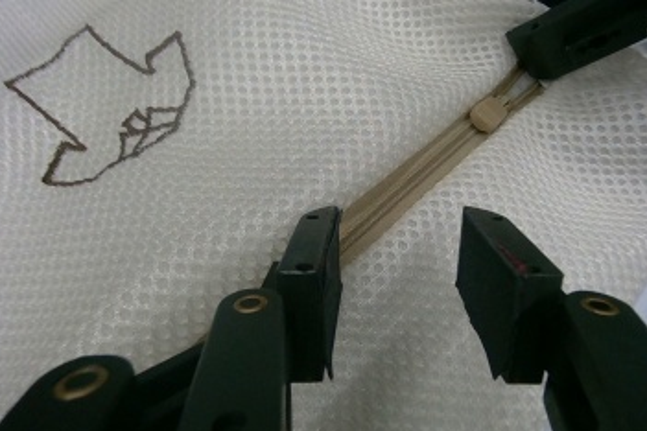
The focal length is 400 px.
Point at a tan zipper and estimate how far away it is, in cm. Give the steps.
Position in the image: (413, 174)
Edge pixels: (421, 149), (444, 175)
Span in pixels = √((444 - 421)² + (175 - 149)²) = 35 px
Physical span ≈ 1.3 cm
Depth = focal length · physical span / span in pixels = 400 · 1.3 / 35 = 14.9 cm
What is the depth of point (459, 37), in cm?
16.4
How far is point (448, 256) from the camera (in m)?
0.129
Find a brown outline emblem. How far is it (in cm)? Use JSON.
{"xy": [109, 102], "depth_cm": 15.3}
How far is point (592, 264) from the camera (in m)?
0.123
